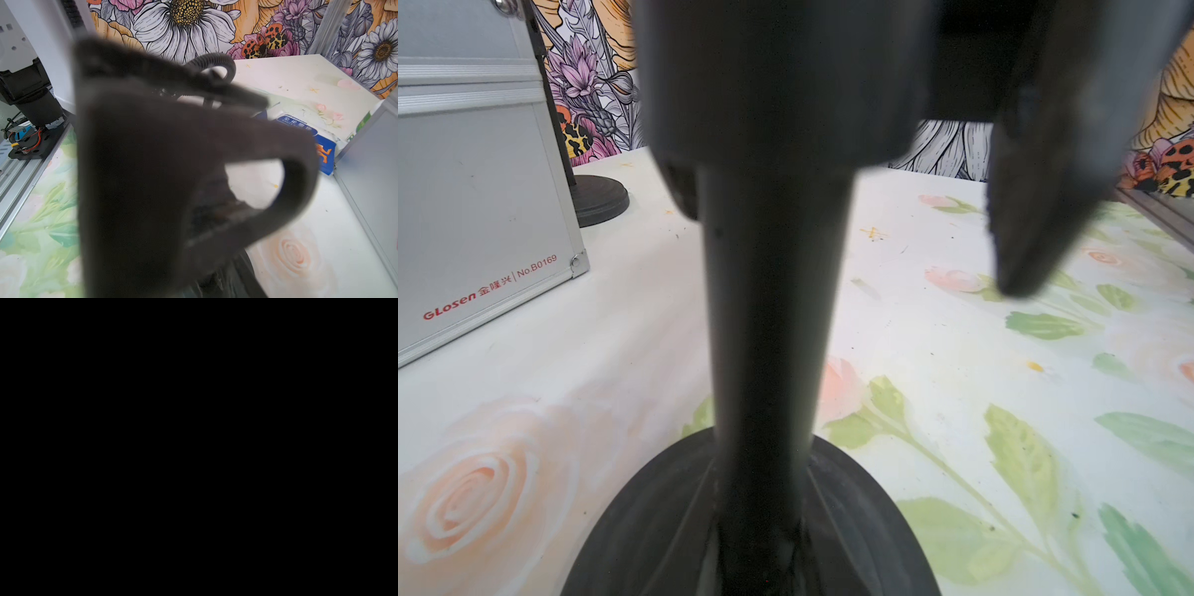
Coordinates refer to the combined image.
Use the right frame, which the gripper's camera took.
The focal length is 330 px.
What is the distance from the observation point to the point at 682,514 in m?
0.116

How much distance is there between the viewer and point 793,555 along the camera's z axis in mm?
75

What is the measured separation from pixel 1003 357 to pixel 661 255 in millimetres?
254

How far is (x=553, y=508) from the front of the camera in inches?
4.70

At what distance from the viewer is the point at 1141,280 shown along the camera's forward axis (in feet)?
1.018

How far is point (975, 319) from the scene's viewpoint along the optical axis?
9.59 inches

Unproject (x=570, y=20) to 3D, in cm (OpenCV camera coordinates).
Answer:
(-32.0, -36.9, 43.0)

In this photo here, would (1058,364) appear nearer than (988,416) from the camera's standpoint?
No

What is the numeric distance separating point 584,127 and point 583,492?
21.74 inches

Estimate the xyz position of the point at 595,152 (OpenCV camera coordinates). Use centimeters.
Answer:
(-33.5, -23.0, 52.0)

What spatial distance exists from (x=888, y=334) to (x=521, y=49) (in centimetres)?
26.0

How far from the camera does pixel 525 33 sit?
16.2 centimetres

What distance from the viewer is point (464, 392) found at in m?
0.151

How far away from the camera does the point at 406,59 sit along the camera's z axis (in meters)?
0.124

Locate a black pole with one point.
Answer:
(768,335)

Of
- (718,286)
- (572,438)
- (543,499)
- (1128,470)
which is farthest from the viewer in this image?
(1128,470)

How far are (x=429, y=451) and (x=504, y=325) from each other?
0.080 m

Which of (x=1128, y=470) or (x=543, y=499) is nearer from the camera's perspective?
(x=543, y=499)
